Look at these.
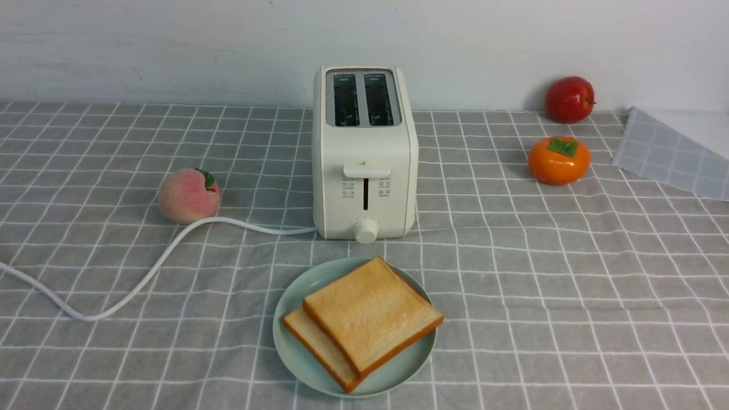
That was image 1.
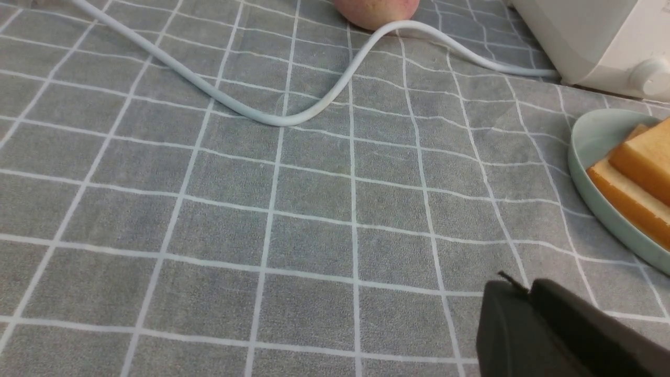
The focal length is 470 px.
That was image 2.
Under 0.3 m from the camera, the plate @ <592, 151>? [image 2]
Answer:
no
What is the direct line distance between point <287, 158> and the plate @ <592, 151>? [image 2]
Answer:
about 0.239 m
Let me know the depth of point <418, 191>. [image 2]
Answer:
about 0.295 m
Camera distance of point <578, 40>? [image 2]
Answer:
about 0.429 m
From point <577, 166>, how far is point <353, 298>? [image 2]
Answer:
about 0.204 m
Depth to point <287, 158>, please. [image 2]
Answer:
about 0.279 m
